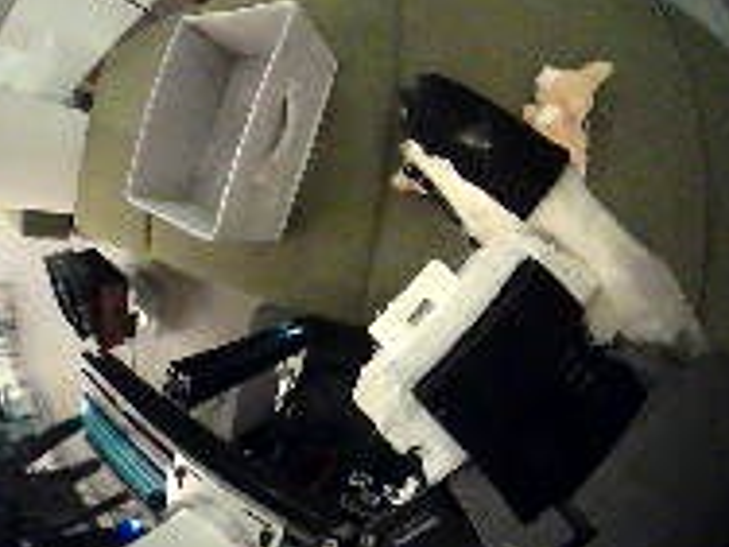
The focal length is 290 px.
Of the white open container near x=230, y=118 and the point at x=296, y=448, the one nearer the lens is the white open container near x=230, y=118.
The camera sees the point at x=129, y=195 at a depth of 386 millimeters.
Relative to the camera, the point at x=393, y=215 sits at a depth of 446 millimeters.
